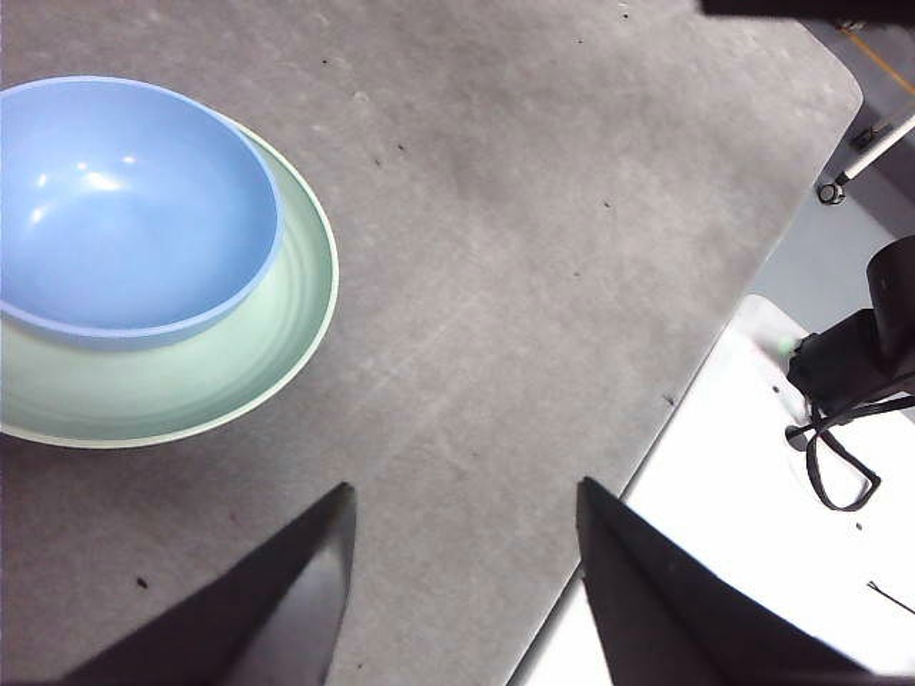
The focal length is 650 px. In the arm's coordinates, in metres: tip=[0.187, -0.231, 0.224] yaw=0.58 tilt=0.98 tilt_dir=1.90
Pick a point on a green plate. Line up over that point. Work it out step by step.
Green plate: at (65, 396)
Where the gripper would land: (313, 654)
Error right in the image ≈ -0.117 m
Error up in the image ≈ 0.086 m
Image right, in the arm's axes = (cos(yaw), sin(yaw)) = (cos(0.58), sin(0.58)) = (0.836, 0.548)
Image up, in the arm's axes = (-sin(yaw), cos(yaw)) = (-0.548, 0.836)
Move = error right * image right + error up * image up = -0.117 * (0.836, 0.548) + 0.086 * (-0.548, 0.836) = (-0.145, 0.008) m
New position = tip + move = (0.187, -0.231) + (-0.145, 0.008) = (0.042, -0.223) m
Distance to move = sqrt((-0.145)^2 + 0.008^2) = 0.145 m
Already lined up (within 0.02 m)? 0.145 >= 0.02, so no
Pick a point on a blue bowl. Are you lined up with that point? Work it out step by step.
Blue bowl: at (140, 207)
Where the gripper would land: (313, 654)
Error right in the image ≈ -0.113 m
Error up in the image ≈ 0.187 m
Image right, in the arm's axes = (cos(yaw), sin(yaw)) = (cos(0.58), sin(0.58)) = (0.836, 0.548)
Image up, in the arm's axes = (-sin(yaw), cos(yaw)) = (-0.548, 0.836)
Move = error right * image right + error up * image up = -0.113 * (0.836, 0.548) + 0.187 * (-0.548, 0.836) = (-0.197, 0.094) m
New position = tip + move = (0.187, -0.231) + (-0.197, 0.094) = (-0.010, -0.137) m
Distance to move = sqrt((-0.197)^2 + 0.094^2) = 0.218 m
Lined up (within 0.02 m)? 0.218 >= 0.02, so no
